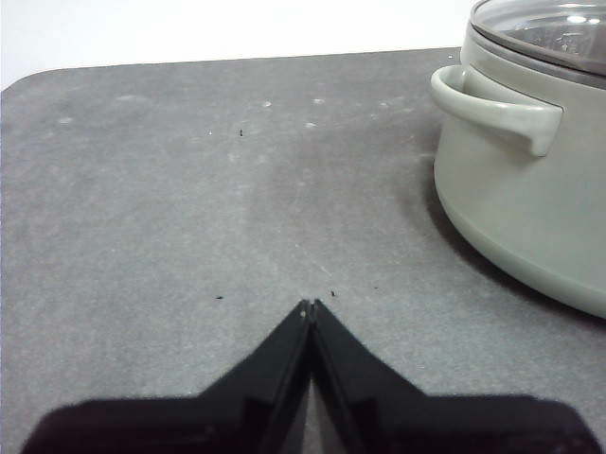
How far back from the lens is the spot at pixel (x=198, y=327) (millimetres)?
251 mm
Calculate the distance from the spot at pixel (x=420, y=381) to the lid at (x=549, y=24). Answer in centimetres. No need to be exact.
27 cm
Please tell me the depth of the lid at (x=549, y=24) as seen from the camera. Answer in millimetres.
316 mm
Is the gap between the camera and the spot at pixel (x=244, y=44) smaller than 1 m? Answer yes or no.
yes
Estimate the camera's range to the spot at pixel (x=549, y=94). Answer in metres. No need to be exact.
0.20 m
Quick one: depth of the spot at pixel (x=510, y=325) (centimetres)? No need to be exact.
25 cm
